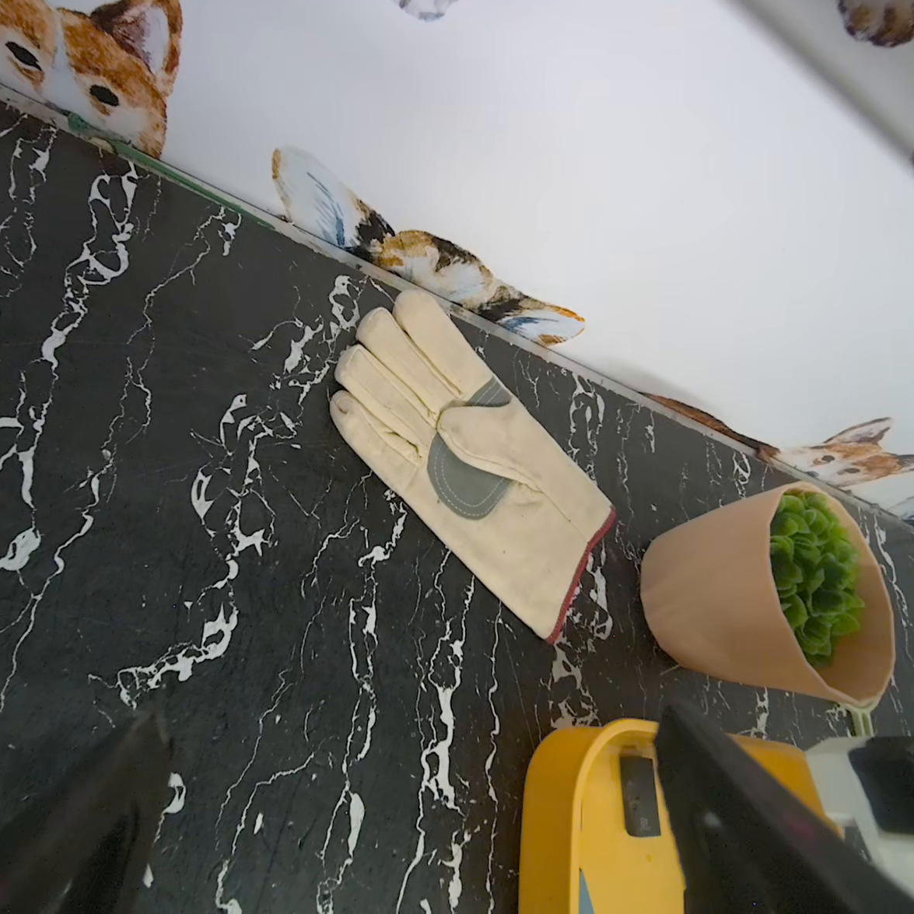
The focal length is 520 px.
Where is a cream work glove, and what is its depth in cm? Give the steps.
Pixel: (427, 416)
Edge pixels: (357, 329), (576, 586)
Span in pixels = sqrt((576 - 357)**2 + (586 - 329)**2) = 338 px
Actual span ~ 24.5 cm
Depth = focal length * actual span / span in pixels = 520 * 24.5 / 338 = 37.7 cm
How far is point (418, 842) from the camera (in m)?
0.305
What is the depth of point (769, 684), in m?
0.360
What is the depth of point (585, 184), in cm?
35.5
